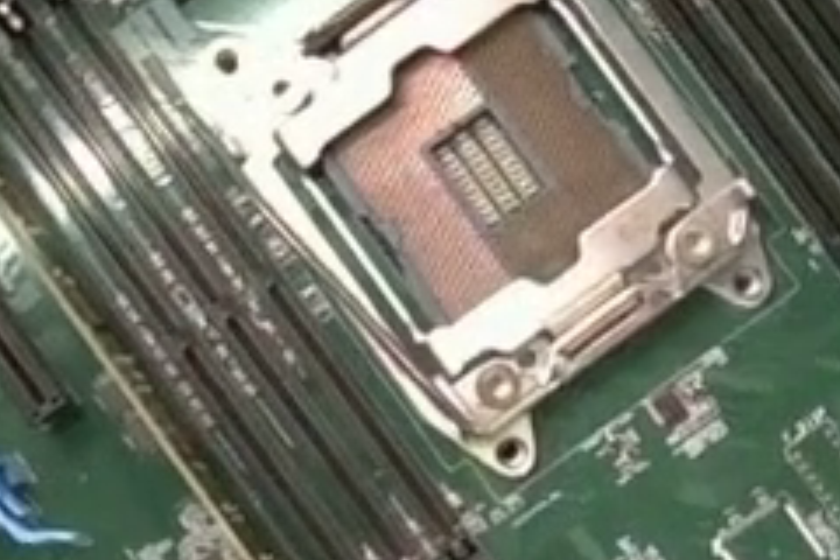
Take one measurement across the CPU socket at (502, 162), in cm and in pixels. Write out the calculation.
Actual size ≈ 7.6 cm
Endpoints: (331, 290), (649, 54)
Size in the image = √((649 - 331)² + (290 - 54)²) = 396 px
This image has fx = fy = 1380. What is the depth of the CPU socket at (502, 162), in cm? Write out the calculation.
Distance from the camera = focal length × actual size / size in the image = 1380 × 7.6 / 396 = 26.5 cm
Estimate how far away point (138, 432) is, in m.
0.27
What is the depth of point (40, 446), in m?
0.27
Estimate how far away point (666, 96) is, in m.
0.27
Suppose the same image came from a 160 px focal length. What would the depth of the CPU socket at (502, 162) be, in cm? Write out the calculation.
Distance from the camera = focal length × actual size / size in the image = 160 × 7.6 / 396 = 3.1 cm
